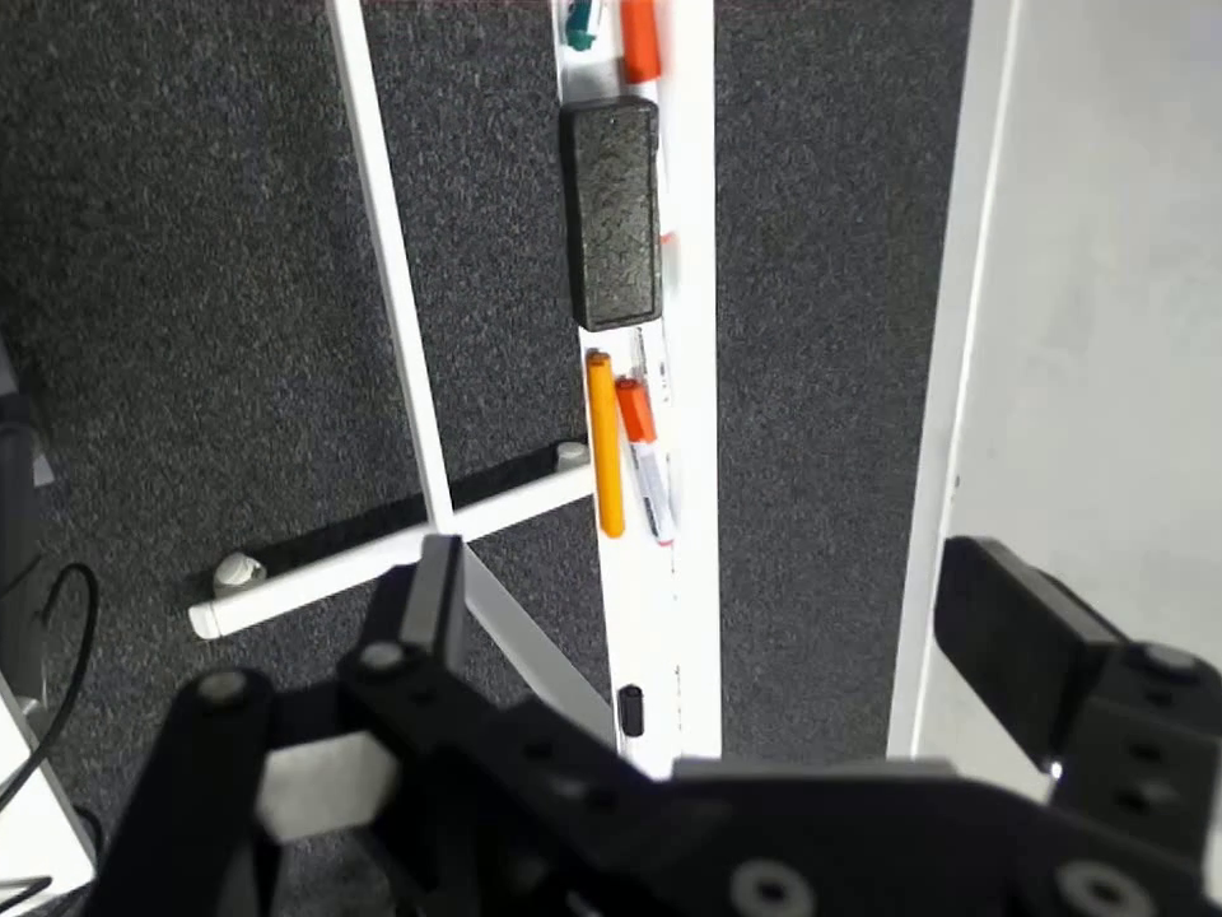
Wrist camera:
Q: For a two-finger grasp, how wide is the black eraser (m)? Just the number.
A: 0.054
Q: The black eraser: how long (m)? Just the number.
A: 0.127
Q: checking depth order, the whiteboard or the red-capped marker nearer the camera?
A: whiteboard
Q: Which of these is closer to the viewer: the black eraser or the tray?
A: black eraser
